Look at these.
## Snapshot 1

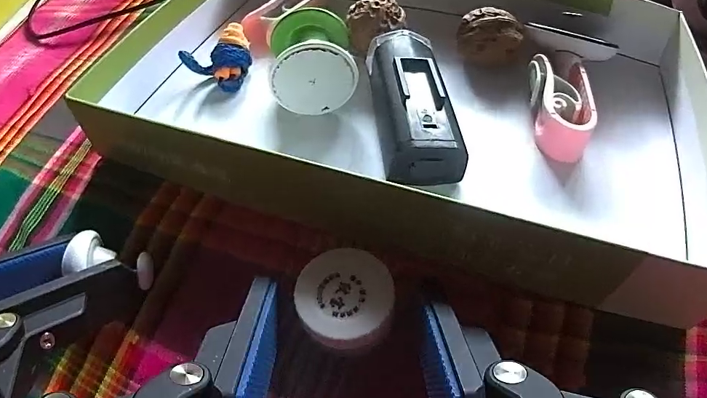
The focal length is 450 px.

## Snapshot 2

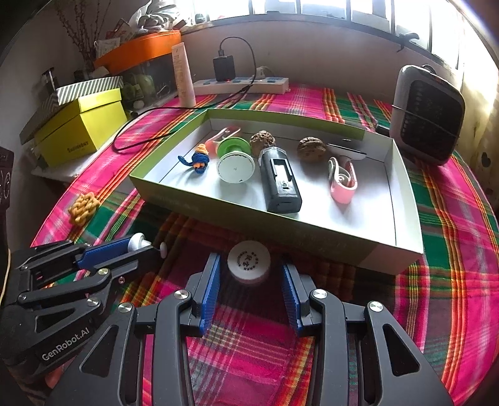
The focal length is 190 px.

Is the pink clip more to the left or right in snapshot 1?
right
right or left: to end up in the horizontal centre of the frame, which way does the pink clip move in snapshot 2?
left
